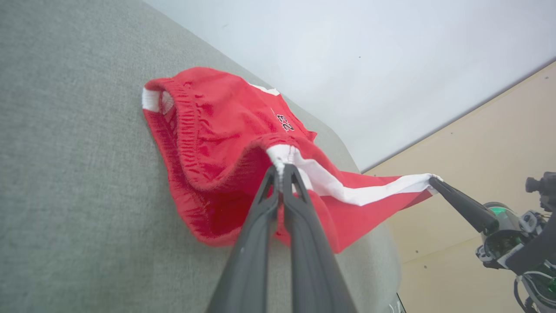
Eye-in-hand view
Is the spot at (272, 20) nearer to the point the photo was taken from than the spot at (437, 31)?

yes

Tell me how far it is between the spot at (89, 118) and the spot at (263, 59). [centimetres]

52.3

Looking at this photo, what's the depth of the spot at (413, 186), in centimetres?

27.5

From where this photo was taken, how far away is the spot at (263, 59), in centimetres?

58.4

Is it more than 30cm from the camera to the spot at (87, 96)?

no

